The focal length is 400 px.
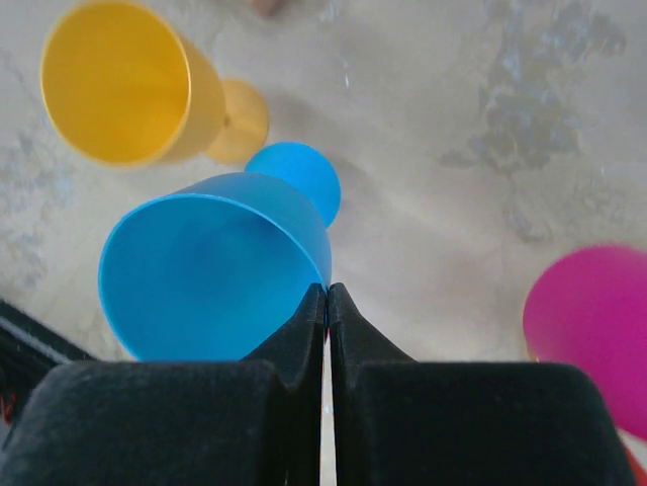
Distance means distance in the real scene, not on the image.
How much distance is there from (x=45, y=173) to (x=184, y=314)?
32.4 cm

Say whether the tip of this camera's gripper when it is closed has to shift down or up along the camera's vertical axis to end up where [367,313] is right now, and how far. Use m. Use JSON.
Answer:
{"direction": "down", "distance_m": 0.047}

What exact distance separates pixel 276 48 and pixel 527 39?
0.697 feet

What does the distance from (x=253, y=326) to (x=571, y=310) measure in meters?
0.154

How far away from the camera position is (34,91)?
0.376 meters

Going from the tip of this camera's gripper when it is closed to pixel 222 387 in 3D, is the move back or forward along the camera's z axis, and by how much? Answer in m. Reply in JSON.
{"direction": "back", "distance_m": 0.116}

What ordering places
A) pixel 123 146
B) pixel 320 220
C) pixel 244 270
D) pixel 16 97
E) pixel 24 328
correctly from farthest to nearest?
pixel 24 328 → pixel 16 97 → pixel 123 146 → pixel 244 270 → pixel 320 220

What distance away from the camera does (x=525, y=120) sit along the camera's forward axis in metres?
0.339

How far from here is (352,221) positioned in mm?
370

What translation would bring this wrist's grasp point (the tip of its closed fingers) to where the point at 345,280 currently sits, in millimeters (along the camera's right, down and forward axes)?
(15, 15, 233)

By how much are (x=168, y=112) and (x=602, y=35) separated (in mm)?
352

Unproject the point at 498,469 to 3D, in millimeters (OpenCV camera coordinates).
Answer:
(13, 16, 29)

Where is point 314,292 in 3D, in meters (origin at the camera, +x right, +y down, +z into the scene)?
(-0.005, 0.014, 0.131)

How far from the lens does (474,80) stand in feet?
1.106

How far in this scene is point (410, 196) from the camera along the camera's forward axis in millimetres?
361

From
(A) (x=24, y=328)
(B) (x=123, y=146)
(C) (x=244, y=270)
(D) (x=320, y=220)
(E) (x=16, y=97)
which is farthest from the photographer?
(A) (x=24, y=328)

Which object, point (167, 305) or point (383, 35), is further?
point (383, 35)

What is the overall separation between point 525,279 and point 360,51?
253mm

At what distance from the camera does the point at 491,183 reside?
0.352 metres

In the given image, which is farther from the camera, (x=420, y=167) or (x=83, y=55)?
(x=420, y=167)

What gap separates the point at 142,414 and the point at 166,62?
281 millimetres

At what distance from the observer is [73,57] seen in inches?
8.41

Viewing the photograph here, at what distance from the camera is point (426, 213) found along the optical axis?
1.189 ft

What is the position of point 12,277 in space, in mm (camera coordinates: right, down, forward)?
(-339, 31, 418)

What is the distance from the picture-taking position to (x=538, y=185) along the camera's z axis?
348mm

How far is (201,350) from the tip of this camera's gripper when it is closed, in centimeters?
6.3

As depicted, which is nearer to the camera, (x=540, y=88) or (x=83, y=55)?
(x=83, y=55)
